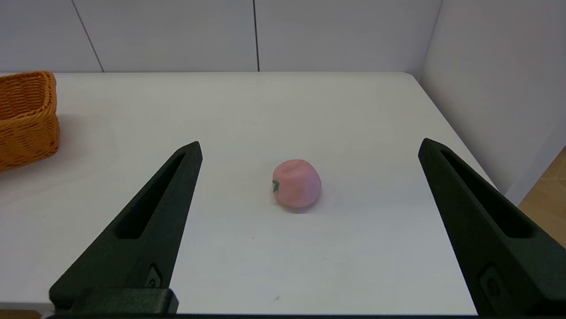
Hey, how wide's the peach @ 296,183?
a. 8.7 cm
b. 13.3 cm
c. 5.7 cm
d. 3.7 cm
c
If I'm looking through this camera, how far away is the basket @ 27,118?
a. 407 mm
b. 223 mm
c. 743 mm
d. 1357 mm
a
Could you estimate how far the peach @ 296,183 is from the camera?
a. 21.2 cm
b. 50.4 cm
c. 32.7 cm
c
